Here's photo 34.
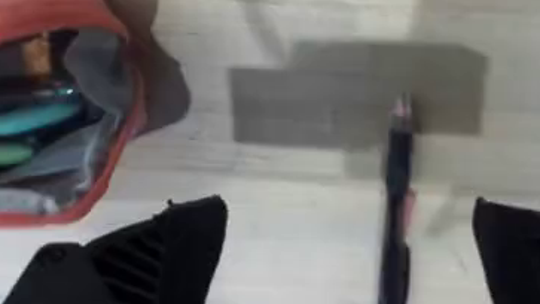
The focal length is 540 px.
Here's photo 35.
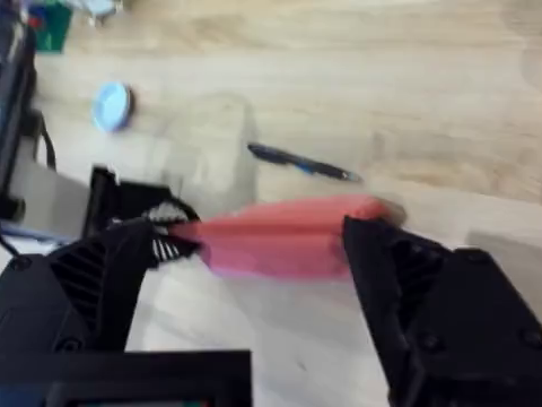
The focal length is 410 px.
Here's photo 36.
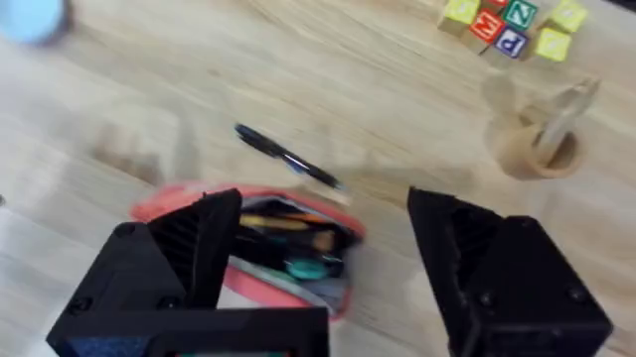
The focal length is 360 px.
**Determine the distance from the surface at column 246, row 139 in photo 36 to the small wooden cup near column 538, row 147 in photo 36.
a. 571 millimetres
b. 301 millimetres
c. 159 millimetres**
b

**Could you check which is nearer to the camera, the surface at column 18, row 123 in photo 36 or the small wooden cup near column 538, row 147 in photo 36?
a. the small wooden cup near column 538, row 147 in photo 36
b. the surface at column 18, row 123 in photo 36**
a

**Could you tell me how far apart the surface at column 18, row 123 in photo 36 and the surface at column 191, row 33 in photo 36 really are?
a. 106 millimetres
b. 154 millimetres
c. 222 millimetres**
c

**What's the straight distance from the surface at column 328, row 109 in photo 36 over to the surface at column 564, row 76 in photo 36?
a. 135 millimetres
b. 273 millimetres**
b

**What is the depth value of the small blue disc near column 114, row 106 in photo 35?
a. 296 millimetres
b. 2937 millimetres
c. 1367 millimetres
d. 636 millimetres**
d

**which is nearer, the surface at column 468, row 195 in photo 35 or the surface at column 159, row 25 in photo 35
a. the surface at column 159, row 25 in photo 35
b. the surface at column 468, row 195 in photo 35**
b

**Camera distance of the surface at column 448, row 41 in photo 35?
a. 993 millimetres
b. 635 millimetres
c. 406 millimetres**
c

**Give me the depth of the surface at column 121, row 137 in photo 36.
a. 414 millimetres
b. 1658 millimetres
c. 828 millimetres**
a

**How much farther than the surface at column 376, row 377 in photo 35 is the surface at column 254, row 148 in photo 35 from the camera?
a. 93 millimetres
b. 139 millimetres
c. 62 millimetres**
a

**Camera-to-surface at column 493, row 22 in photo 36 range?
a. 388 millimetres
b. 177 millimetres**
a

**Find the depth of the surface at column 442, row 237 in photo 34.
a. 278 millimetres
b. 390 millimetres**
a

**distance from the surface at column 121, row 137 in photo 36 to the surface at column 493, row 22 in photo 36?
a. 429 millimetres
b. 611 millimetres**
a

